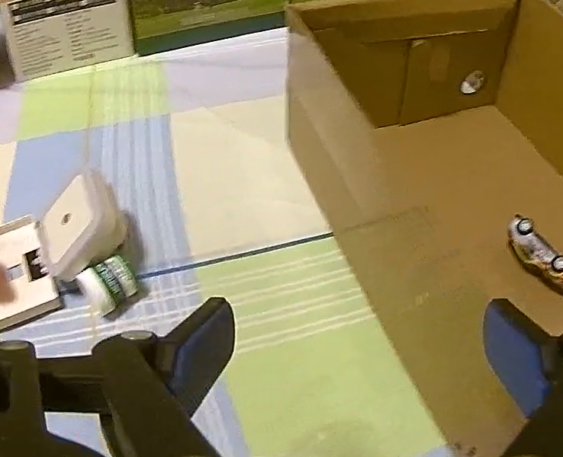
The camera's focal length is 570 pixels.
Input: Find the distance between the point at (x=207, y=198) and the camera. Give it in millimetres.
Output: 432 millimetres
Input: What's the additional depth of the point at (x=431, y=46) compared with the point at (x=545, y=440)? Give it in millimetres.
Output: 366 millimetres
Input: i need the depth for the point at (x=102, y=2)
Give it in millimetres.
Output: 511 millimetres
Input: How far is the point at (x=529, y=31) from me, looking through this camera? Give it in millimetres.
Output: 430 millimetres
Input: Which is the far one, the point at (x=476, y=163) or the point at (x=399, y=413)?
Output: The point at (x=476, y=163)
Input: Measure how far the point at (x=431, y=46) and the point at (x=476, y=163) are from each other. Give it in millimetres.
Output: 106 millimetres
